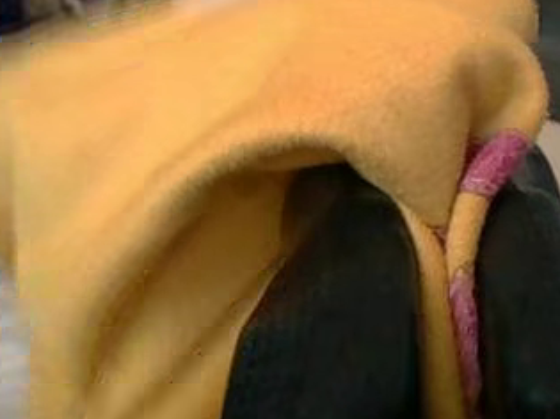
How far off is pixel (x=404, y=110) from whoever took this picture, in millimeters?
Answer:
about 72 millimeters
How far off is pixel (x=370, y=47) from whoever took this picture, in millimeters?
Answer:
about 79 millimeters
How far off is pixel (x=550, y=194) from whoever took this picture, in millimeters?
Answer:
about 76 millimeters
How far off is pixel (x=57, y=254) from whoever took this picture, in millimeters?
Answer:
about 94 millimeters
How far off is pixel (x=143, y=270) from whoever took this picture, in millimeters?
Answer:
about 85 millimeters
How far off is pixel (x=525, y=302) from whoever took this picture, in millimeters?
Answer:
about 63 millimeters
